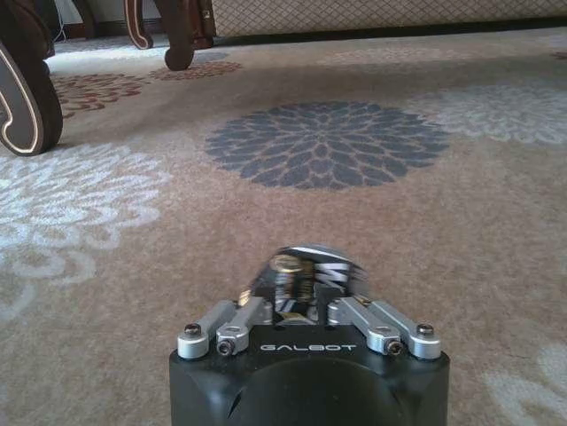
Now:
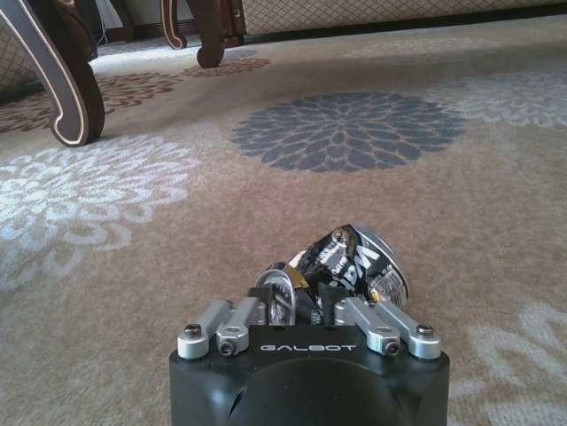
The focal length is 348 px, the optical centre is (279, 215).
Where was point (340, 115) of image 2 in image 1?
[320, 126]
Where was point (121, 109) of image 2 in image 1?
[82, 113]
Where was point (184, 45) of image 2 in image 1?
[150, 45]
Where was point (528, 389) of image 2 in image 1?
out of view
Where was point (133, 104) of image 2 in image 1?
[95, 108]
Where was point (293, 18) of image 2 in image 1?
[265, 21]
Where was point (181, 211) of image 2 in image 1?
[152, 235]
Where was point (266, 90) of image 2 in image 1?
[240, 97]
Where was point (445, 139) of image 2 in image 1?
[430, 154]
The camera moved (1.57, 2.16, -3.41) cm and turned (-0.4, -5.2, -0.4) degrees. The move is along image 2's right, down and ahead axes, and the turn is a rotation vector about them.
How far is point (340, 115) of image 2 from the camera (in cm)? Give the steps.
In image 1: (320, 126)
Lens distortion: small
With the camera's turn undone = (320, 126) rotated by (0.4, 5.2, 0.4) degrees = (353, 122)
Disparity in x = 353 - 340 = 13 px
Pixels from centre = 353 - 279 = 74 px
Depth = (focal length * move right - pixels from centre * move ahead) / disparity = (348 * 1.57 - 74 * (-3.41)) / 13 = (546.36 - (-252.34)) / 13 = 798.7 / 13 = 61.4 cm
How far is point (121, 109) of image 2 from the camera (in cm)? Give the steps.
In image 1: (82, 113)
Lens distortion: small
With the camera's turn undone = (82, 113) rotated by (0.4, 5.2, 0.4) degrees = (122, 114)
Disparity in y = 114 - 109 = 5 px, too small to triangulate
Estimated depth ~ 83.4 cm
